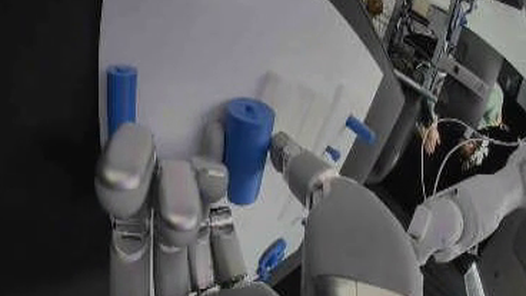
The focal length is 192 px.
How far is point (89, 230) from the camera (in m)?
0.109
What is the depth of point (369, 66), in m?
0.229
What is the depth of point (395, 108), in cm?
46.8
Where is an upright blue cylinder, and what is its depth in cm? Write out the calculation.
Pixel: (248, 148)
Endpoints: (225, 149), (268, 154)
Apparent span = sqrt((268 - 225)^2 + (154 - 149)^2) = 43 px
Physical span ≈ 3.0 cm
Distance = focal length * physical span / apparent span = 192 * 3.0 / 43 = 13.4 cm
